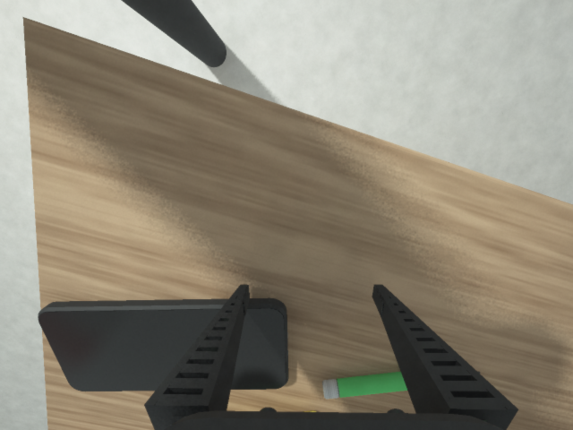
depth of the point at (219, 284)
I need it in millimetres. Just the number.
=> 142
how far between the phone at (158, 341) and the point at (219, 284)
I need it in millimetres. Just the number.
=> 54
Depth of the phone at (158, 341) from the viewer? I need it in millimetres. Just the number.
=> 147
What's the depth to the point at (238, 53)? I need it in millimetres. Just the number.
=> 774
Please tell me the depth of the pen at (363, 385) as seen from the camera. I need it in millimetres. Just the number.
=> 160
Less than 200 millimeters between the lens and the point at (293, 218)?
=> Yes
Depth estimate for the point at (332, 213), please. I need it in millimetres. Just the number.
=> 126
